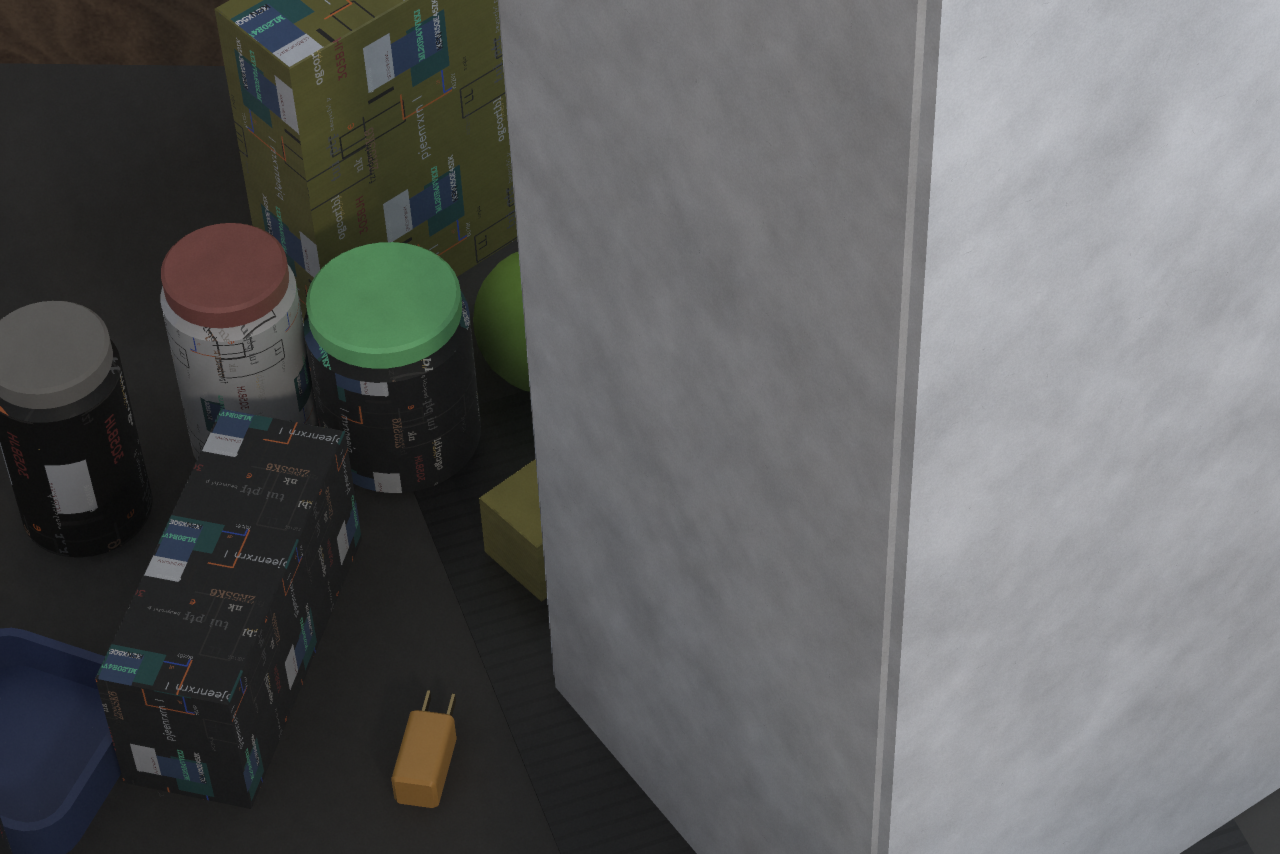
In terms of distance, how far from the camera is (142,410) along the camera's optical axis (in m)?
1.65

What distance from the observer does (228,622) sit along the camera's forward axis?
1434 mm

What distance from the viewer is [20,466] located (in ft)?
5.00

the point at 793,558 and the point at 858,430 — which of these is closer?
the point at 858,430

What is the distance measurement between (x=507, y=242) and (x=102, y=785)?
42.1 centimetres

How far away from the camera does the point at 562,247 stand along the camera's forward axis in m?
1.23

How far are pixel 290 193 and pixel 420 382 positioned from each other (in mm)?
139

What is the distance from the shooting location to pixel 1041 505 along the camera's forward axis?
1133 millimetres

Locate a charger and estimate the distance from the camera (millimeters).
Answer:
[424, 756], 1459 millimeters

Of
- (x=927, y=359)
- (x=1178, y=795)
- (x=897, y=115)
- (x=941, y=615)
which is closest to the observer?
(x=897, y=115)

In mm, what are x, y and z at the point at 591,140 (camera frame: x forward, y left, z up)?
(1157, 19, 111)

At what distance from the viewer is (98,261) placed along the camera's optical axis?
1.72 meters

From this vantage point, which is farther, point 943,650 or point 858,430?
point 943,650

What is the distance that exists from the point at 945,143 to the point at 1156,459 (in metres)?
0.27

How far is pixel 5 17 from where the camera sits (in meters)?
1.81

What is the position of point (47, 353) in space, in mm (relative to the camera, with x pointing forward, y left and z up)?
(1492, 295, 37)

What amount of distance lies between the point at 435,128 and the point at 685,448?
0.45 meters

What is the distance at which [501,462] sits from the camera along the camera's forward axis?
1611mm
